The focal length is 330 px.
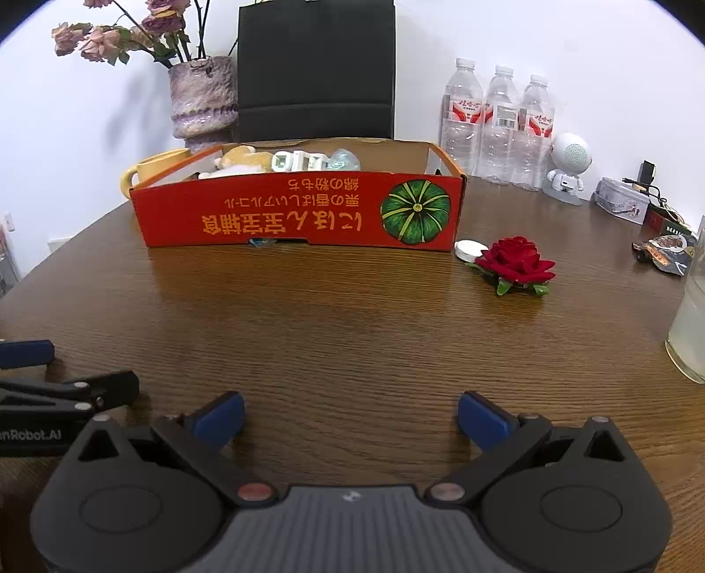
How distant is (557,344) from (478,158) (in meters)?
0.46

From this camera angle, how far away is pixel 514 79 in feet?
1.38

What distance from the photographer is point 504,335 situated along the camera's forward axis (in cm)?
19.7

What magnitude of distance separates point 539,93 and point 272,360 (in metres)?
0.59

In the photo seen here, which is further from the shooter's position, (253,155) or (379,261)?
(253,155)

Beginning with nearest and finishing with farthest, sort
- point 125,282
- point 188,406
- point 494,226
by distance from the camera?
1. point 188,406
2. point 125,282
3. point 494,226

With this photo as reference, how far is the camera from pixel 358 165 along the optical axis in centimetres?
38.9

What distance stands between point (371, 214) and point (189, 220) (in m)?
0.17

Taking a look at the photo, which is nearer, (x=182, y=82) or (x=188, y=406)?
(x=188, y=406)

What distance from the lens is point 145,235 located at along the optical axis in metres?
0.29

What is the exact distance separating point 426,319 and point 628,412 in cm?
14.9

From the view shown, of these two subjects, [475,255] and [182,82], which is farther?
[182,82]

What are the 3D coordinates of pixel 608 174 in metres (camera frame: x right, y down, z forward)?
(0.531, -0.297, 0.482)

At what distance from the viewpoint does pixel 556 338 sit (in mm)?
194

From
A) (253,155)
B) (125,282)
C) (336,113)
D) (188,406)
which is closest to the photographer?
(188,406)

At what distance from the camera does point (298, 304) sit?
22.1 centimetres

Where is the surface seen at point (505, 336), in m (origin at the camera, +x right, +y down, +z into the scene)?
(0.097, 0.013, 0.196)

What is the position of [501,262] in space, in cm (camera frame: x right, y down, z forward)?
(11.1, -4.1, 22.8)

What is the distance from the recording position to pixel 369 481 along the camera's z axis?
125mm

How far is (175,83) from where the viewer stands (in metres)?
0.40

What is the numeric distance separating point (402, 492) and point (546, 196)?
609mm

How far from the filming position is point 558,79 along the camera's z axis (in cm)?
39.4

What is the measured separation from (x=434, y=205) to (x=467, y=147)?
13.71 inches
